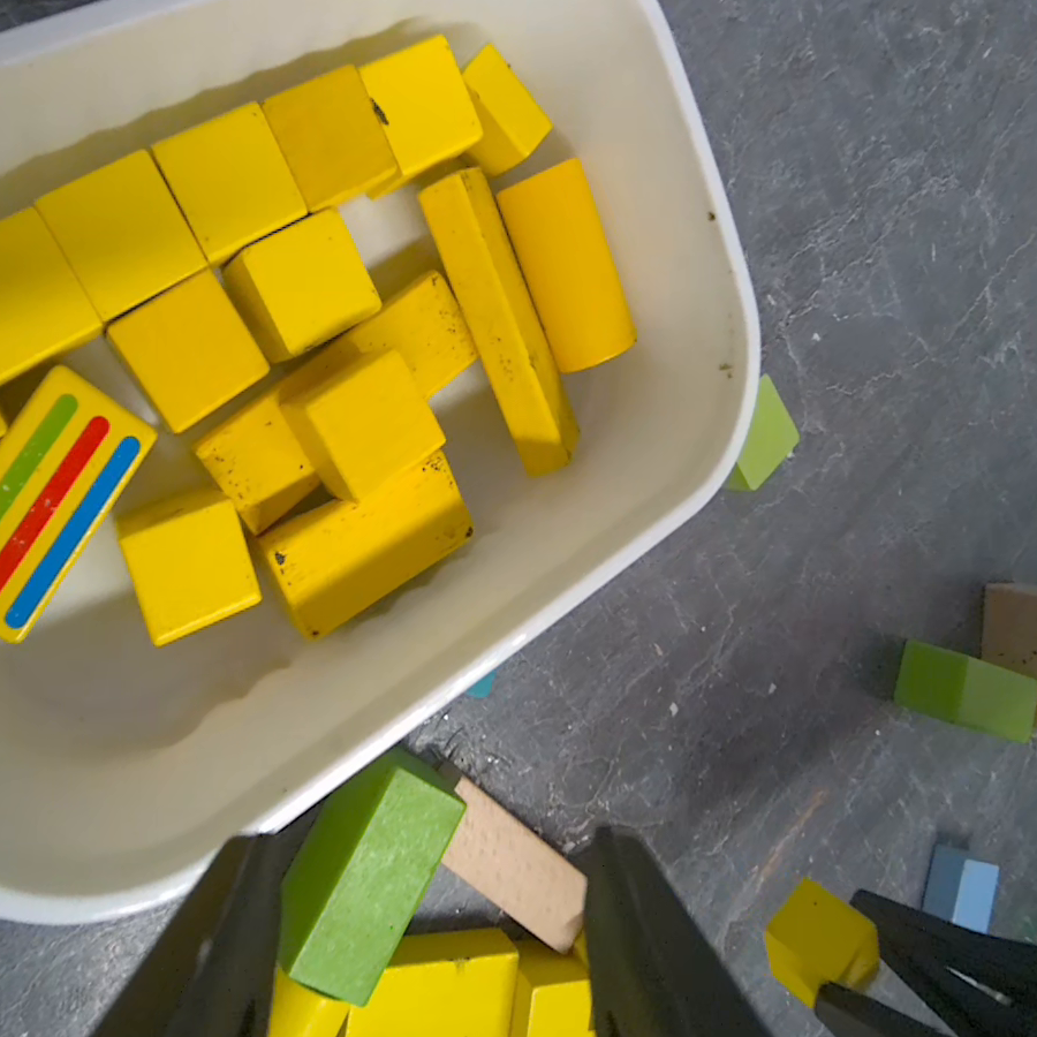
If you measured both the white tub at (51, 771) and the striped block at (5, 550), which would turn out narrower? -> striped block
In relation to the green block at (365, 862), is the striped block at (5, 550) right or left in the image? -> left
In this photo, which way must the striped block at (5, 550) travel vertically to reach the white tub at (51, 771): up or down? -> down
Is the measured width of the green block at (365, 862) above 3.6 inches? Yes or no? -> no
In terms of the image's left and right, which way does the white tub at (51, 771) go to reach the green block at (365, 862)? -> right
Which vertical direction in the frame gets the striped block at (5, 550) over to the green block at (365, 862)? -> down
